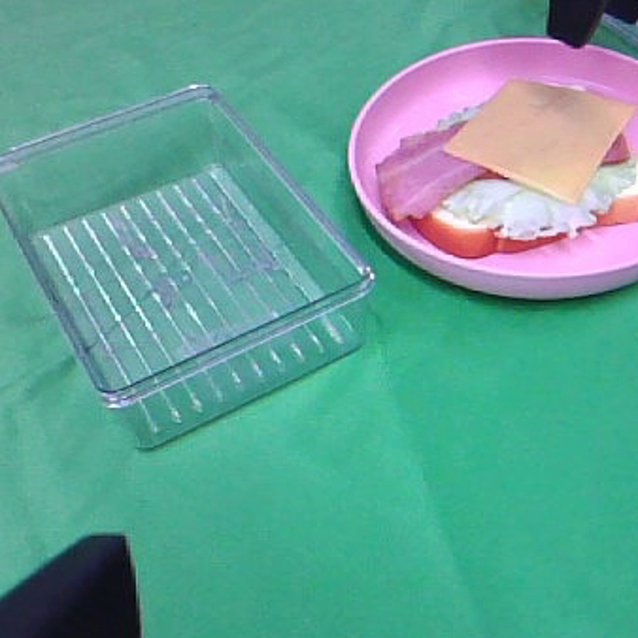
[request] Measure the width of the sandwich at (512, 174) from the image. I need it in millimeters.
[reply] 139
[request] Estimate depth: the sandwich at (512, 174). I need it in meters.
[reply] 0.495
